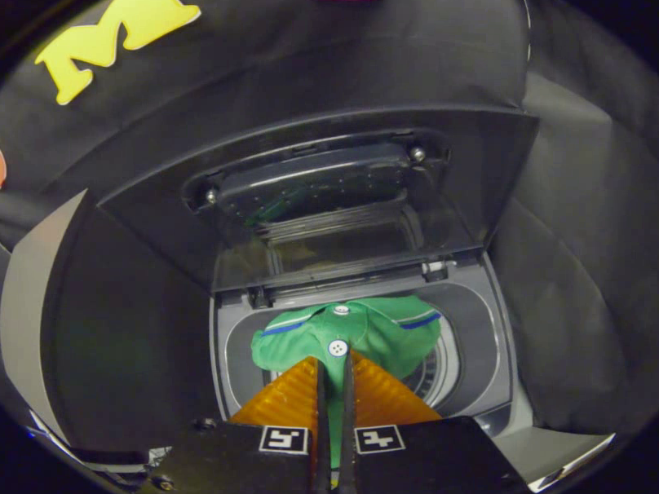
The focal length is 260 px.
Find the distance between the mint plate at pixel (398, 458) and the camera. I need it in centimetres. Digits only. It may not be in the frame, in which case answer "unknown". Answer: unknown
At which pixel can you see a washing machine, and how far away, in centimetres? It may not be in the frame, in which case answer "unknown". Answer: (486, 339), 26.9 cm
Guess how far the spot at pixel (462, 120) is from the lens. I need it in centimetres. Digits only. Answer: 15.5
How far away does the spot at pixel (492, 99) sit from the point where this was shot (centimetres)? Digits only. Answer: 40.2
